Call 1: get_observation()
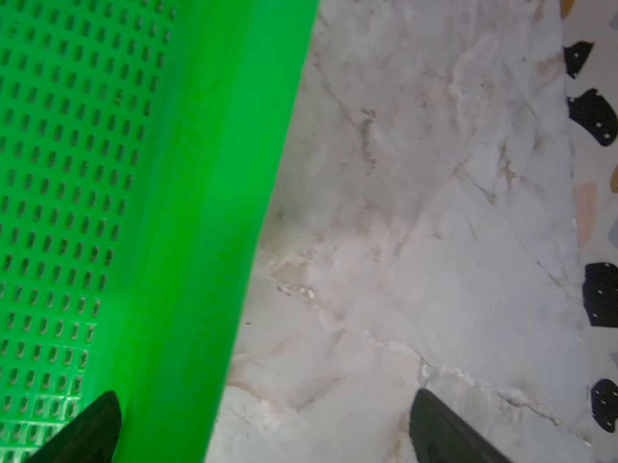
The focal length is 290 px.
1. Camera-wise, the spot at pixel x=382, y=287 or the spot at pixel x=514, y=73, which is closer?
spot at pixel x=382, y=287
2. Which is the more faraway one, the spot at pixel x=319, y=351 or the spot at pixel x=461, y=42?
spot at pixel x=461, y=42
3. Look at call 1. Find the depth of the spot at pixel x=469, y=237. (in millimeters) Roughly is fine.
210
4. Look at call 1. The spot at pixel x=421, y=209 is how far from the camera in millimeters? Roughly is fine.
196
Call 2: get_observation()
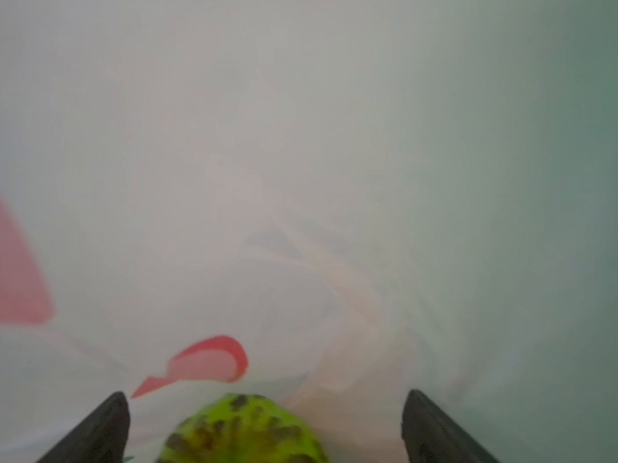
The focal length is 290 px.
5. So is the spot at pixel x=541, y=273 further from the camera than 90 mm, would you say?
Yes
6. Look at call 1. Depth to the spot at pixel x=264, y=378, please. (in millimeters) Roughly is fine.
160
